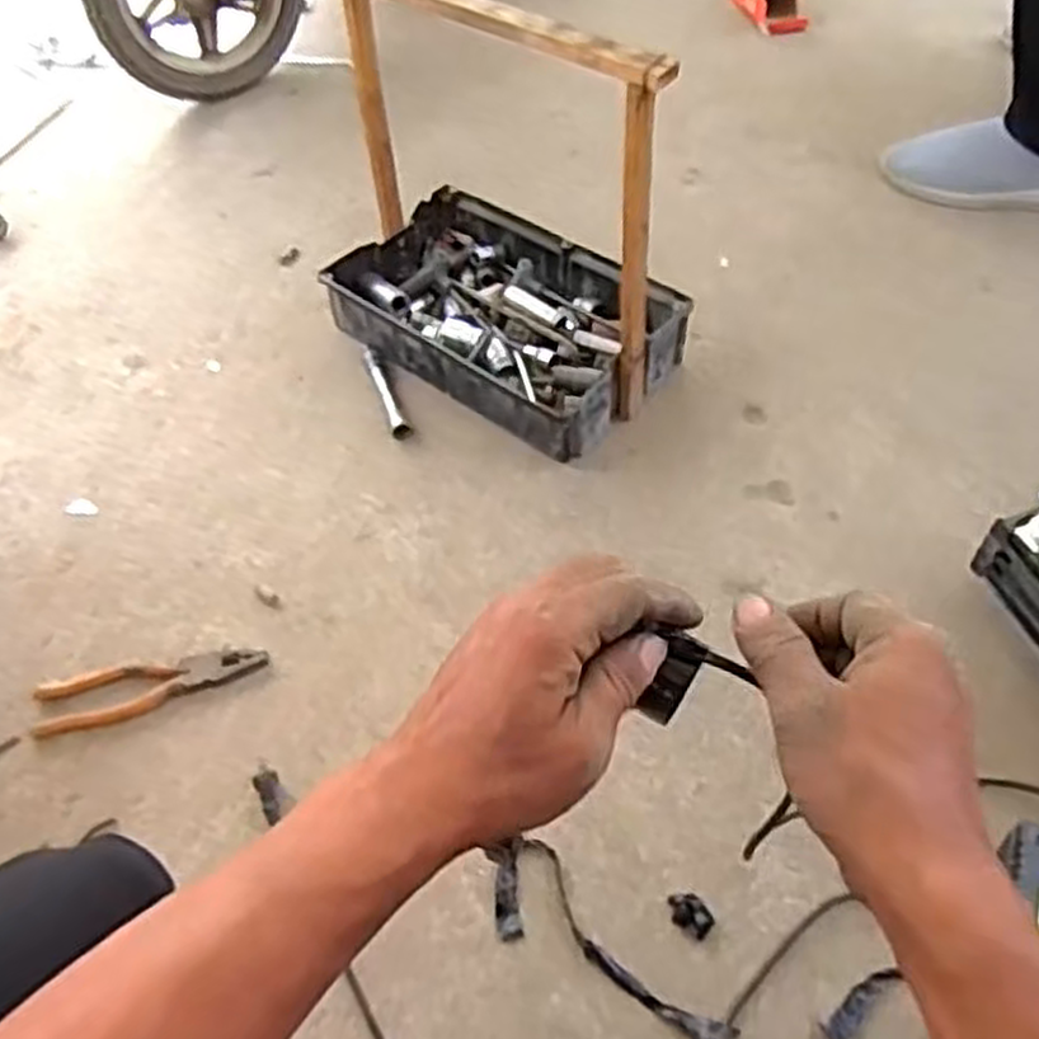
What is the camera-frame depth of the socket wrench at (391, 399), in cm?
102.7
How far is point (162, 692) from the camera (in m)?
0.809
